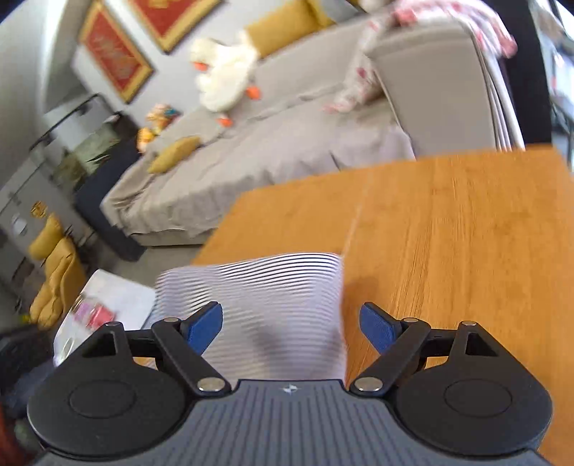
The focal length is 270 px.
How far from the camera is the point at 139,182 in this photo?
6.615 feet

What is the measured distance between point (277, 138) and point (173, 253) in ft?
4.199

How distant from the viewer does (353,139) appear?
0.626m

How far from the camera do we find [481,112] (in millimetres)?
405

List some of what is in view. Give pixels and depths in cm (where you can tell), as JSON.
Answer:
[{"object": "yellow cushion", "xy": [174, 153], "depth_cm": 160.7}, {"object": "desk", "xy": [448, 233], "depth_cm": 22.0}, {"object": "sofa", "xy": [287, 118], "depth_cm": 102.1}, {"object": "white plush duck", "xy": [222, 82], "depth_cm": 129.0}, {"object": "striped garment", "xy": [258, 297]}]

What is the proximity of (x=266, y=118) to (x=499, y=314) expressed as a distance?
1.295 m

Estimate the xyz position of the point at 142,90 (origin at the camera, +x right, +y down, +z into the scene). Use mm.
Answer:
(-1342, -1387, 1863)

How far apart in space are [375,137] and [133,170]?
7.108ft

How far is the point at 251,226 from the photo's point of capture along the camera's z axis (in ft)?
1.365

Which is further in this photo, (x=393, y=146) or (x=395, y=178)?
(x=393, y=146)

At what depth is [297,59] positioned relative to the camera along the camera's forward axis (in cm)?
105.2

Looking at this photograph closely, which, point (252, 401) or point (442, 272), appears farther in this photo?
point (442, 272)

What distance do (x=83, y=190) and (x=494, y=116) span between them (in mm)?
2733

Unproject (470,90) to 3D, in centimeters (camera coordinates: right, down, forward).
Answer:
(36.5, -31.1, 38.2)

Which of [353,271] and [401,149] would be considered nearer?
[353,271]

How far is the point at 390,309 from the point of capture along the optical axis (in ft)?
0.669

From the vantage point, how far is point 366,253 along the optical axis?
25.9 cm

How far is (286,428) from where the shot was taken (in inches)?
1.73
